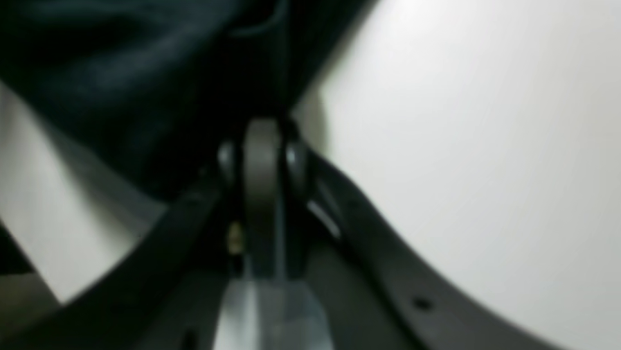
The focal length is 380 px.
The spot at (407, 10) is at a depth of 0.11m.
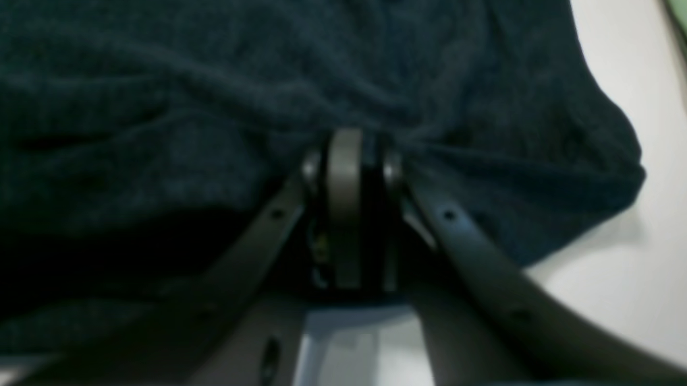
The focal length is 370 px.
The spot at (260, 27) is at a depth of 0.16m.
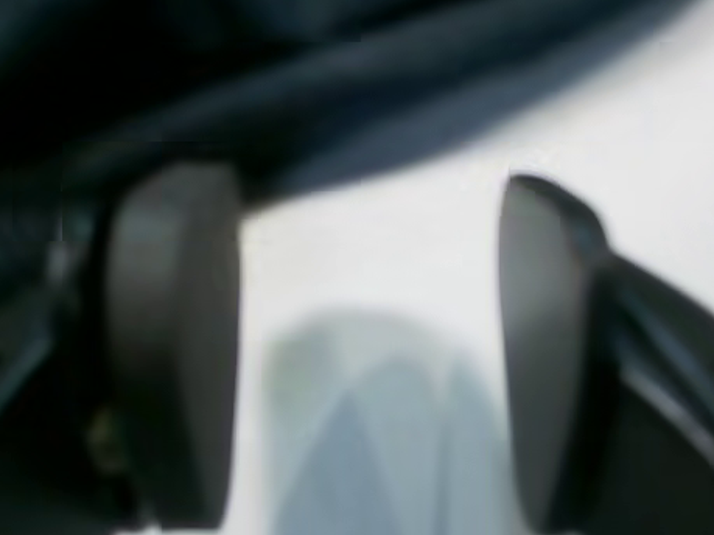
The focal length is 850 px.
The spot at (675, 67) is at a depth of 0.15m.
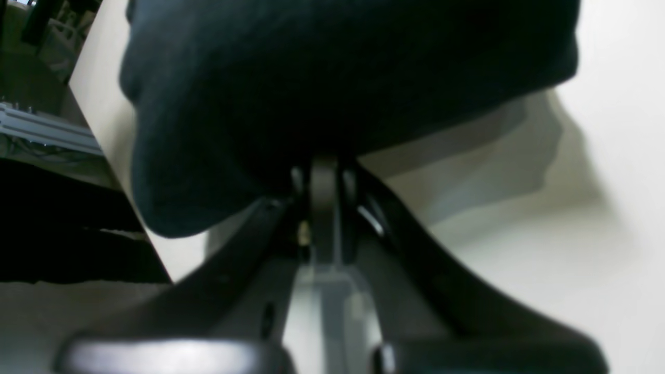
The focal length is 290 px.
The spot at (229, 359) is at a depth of 0.04m.
